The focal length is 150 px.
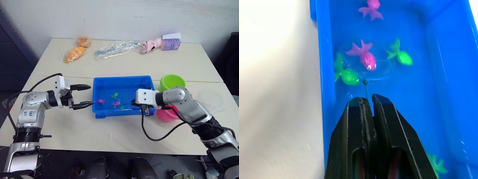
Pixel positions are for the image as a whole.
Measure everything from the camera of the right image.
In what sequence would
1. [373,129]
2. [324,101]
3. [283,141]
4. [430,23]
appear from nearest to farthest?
[373,129] < [324,101] < [283,141] < [430,23]

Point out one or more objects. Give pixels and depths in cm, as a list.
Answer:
- pink fish (368,60): 16.7 cm

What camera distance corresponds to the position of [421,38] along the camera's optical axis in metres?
0.217

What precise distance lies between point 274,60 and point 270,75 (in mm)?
19

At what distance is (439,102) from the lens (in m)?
0.198

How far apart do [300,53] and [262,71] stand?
1.80 inches

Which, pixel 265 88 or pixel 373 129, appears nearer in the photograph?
pixel 373 129

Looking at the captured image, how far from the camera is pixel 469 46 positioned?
17.1cm

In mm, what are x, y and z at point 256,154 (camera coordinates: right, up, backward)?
(-99, -64, -141)

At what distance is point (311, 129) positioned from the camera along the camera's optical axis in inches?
6.30

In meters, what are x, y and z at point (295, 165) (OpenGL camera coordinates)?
(-0.064, -0.079, -0.148)

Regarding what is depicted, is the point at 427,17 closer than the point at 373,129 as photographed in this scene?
No

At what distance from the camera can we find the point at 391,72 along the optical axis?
182 millimetres

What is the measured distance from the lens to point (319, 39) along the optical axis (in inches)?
4.53

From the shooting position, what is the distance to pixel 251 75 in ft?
0.520

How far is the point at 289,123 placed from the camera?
156mm

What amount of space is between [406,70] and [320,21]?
124 mm

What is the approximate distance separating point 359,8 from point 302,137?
0.555 ft
